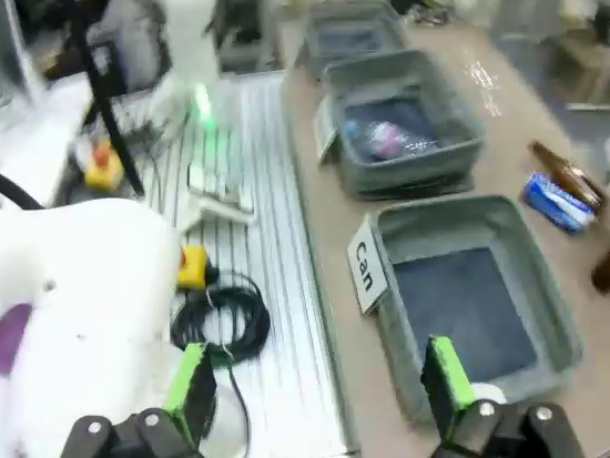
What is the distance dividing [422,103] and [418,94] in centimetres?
2.3

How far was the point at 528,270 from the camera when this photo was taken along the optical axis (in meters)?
0.504

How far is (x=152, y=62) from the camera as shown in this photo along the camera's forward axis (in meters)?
2.302

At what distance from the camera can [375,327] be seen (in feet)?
1.677

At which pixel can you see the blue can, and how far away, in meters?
(553, 200), 0.575 meters

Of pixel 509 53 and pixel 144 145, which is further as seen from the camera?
pixel 509 53

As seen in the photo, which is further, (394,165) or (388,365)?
(394,165)

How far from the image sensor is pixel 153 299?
0.286m

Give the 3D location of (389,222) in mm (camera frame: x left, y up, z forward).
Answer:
(-115, 9, 533)

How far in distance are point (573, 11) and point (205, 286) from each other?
114.57 inches

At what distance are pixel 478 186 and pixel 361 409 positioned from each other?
428 millimetres

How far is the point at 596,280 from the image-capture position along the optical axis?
513 millimetres

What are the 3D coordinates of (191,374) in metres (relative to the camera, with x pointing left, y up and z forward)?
(0.036, -0.046, 0.117)

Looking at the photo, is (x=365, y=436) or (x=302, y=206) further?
(x=302, y=206)

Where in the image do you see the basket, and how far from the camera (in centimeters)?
(450, 212), 54.8 centimeters

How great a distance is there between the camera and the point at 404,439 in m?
0.417

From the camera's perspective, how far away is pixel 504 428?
0.085 m

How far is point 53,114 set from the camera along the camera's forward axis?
926 mm

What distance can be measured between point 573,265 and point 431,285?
256mm
